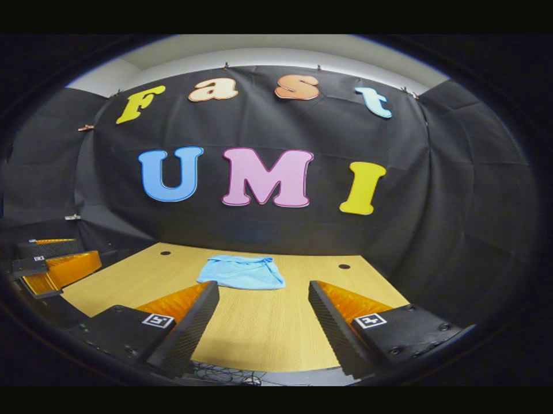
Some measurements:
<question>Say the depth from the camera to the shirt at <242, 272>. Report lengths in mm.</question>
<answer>657 millimeters from the camera.</answer>
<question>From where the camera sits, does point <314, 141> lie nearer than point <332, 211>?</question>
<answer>yes</answer>
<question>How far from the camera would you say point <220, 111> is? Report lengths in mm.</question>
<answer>Close to 576 millimeters.</answer>
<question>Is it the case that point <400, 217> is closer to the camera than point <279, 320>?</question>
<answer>no</answer>
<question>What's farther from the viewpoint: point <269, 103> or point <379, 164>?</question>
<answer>That would be point <379, 164>.</answer>
